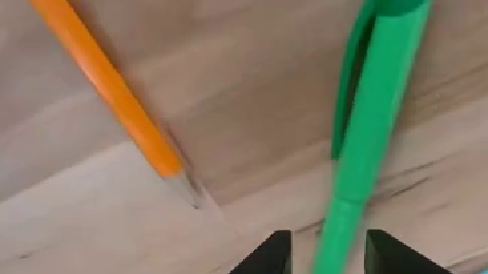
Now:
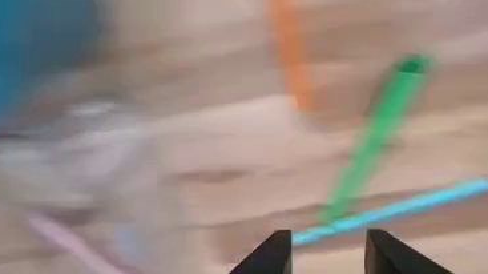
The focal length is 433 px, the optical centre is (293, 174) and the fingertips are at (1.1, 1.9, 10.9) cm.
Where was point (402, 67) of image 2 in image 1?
[371, 3]
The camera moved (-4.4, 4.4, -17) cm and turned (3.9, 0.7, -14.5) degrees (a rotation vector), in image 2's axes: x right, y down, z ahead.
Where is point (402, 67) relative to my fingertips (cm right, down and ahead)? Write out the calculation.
Match in image 1: (371, 3)
Lens distortion: small
Without the rotation = (371, 3) rotated by (-3.9, -0.7, 14.5) degrees = (400, 60)
Shift in y = 60 − 67 = -7 px, too small to triangulate
Estimated depth ≈ 28.3 cm
Right of the camera = (x − centre x) × depth / focal length = (402 − 293) × 28.3 / 433 = 7.1 cm
Down from the camera = (y − centre y) × depth / focal length = (67 − 174) × 28.3 / 433 = -7.0 cm
From the fingertips = (right, down, depth) − fingertips = (7.1, -7.0, 28.3) − (1.1, 1.9, 10.9) = (6.0, -8.9, 17.4) cm
Between the fingers? no
